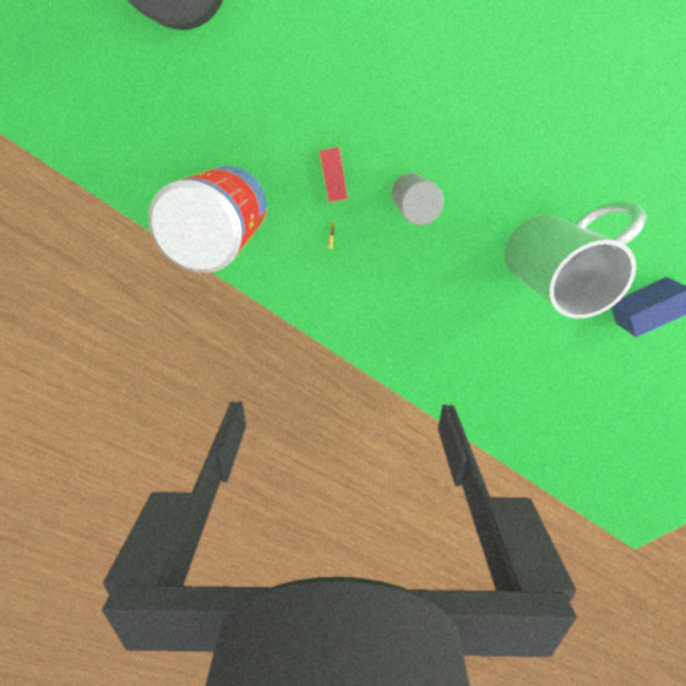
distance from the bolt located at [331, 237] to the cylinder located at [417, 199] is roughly 10.7 cm
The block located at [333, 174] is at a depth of 35.3 cm.
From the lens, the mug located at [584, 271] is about 36.7 cm away.
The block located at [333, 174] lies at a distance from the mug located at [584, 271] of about 26.4 cm.
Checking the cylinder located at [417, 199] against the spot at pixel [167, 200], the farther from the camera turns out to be the cylinder located at [417, 199].
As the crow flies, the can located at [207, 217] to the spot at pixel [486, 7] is 28.3 cm.
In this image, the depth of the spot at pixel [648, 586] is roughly 205.8 cm.
